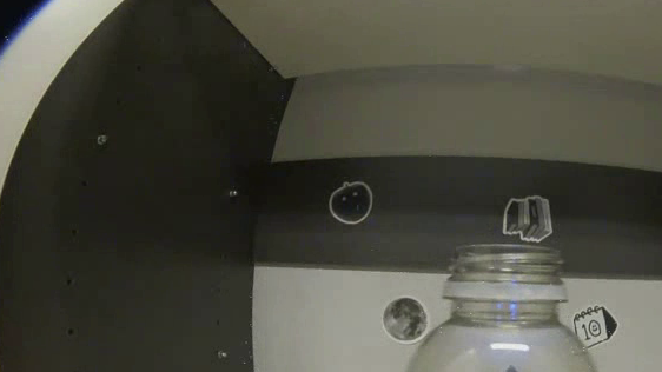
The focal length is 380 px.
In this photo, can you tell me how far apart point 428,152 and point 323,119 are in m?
0.113

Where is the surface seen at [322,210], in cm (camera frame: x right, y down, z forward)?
(-0.8, 2.3, 33.7)

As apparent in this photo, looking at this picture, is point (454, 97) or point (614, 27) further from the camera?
point (454, 97)

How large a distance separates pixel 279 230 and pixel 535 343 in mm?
288

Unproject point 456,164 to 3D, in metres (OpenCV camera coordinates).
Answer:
(0.102, -0.022, 0.306)

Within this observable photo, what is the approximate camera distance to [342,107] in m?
0.367

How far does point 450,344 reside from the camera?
0.283ft

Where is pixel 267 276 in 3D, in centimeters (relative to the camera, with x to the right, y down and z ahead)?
(-6.0, 8.6, 33.9)

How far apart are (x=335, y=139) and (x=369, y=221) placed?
0.097 metres

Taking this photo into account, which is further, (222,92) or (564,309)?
(222,92)

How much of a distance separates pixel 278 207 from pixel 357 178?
0.260 feet

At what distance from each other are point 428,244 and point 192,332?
20.4cm

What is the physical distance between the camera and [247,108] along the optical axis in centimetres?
34.2

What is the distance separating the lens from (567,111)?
0.289 meters

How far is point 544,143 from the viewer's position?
0.941ft

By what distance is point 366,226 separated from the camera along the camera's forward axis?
31.6cm

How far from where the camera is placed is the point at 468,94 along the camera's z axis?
32.6cm

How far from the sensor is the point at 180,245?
0.264 metres

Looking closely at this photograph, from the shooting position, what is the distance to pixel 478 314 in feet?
0.281

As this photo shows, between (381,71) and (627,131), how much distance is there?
24.1cm
